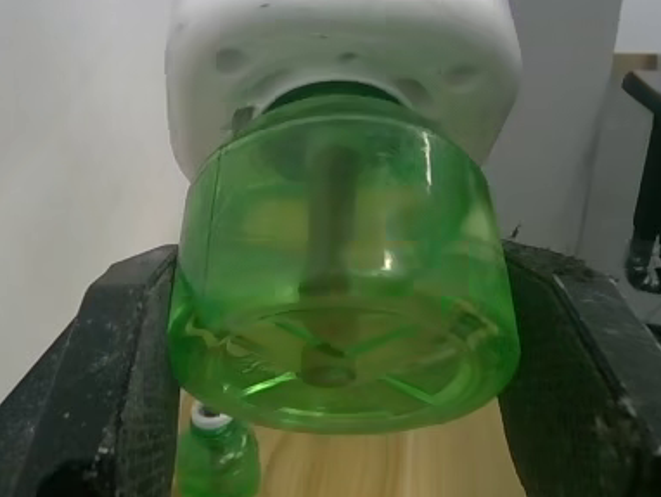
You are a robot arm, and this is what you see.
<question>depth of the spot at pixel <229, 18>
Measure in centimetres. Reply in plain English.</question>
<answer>Around 8.6 centimeters.</answer>
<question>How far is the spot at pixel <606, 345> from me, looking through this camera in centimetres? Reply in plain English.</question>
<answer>Around 7.0 centimeters.</answer>
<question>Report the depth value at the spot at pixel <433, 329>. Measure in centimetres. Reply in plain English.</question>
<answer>Maybe 7.7 centimeters.</answer>
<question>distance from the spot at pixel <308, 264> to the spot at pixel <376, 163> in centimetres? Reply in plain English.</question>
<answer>Estimated: 1.5 centimeters.</answer>
